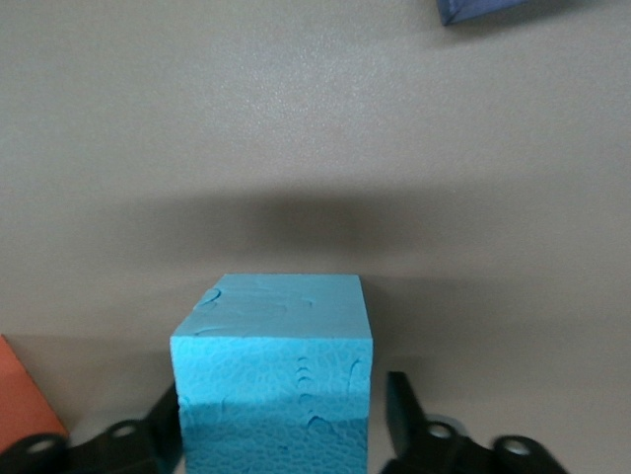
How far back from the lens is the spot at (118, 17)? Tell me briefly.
0.145 m, roughly.
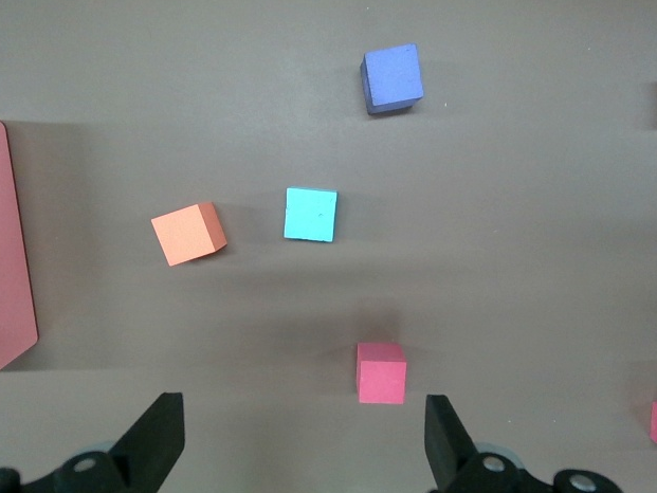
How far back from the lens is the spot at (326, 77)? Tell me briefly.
0.514 m, roughly.
